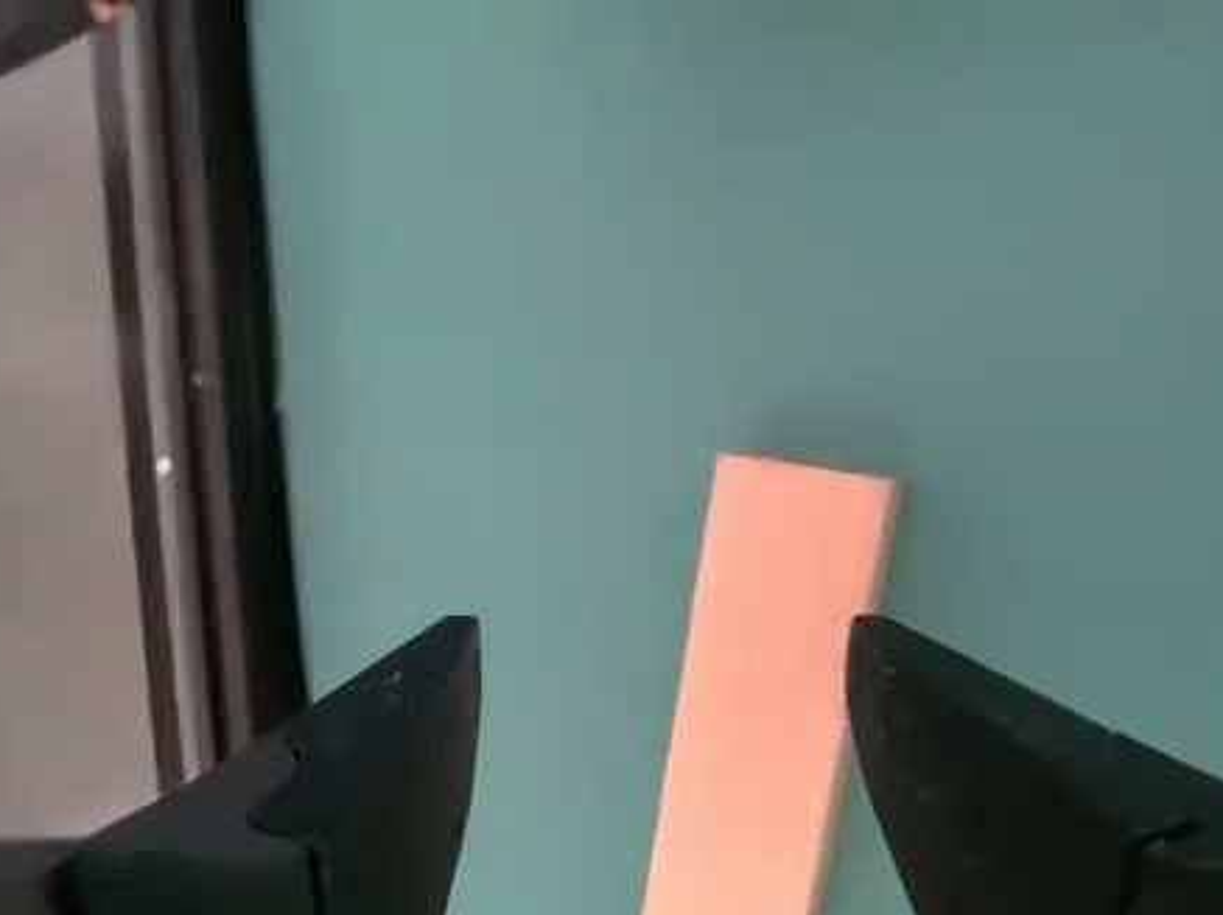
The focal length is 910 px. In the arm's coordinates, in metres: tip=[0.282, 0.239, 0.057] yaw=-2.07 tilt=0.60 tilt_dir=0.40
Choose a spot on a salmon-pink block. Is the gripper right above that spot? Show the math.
Salmon-pink block: at (765, 731)
Spot straight below the gripper: (780, 630)
Offset right in the picture ≈ -0.003 m
Offset up in the picture ≈ -0.016 m
Picture right, in the arm's axes = (cos(yaw), sin(yaw)) = (cos(-2.07), sin(-2.07)) = (-0.479, -0.878)
Picture up, in the arm's axes = (-sin(yaw), cos(yaw)) = (0.878, -0.479)
Move = offset right · picture right + offset up · picture up = -0.003 · (-0.479, -0.878) + (-0.016) · (0.878, -0.479) = (-0.013, 0.010) m
Goal = tip + move = (0.282, 0.239) + (-0.013, 0.010) = (0.269, 0.249) m
Distance to move = √((-0.013)² + 0.010²) = 0.016 m
Lined up (within 0.02 m)? 0.016 < 0.02, so yes
